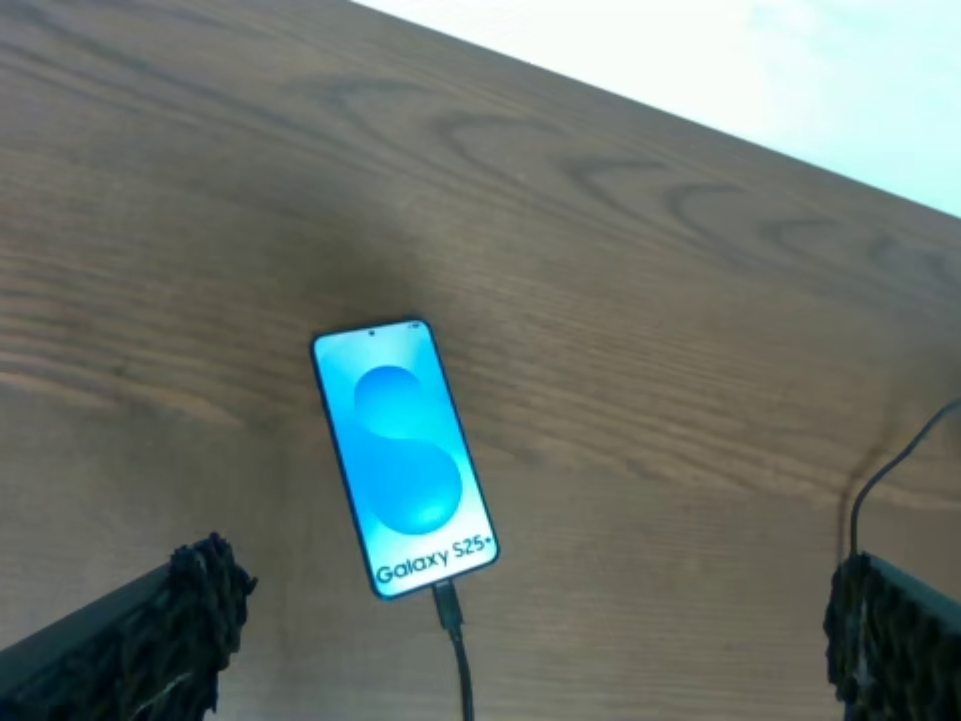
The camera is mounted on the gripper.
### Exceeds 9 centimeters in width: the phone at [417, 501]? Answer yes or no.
No

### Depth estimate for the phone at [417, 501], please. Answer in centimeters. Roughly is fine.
37 centimeters

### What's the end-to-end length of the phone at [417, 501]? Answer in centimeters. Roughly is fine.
15 centimeters

